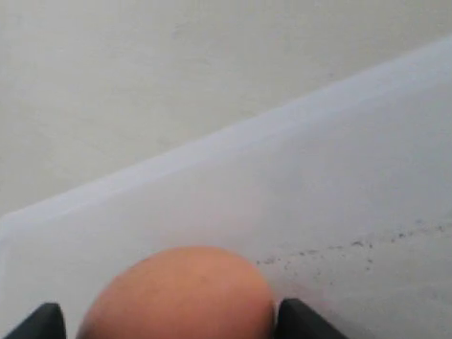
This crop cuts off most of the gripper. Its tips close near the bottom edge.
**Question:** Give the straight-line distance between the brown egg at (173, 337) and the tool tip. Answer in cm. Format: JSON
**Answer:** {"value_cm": 2.0}

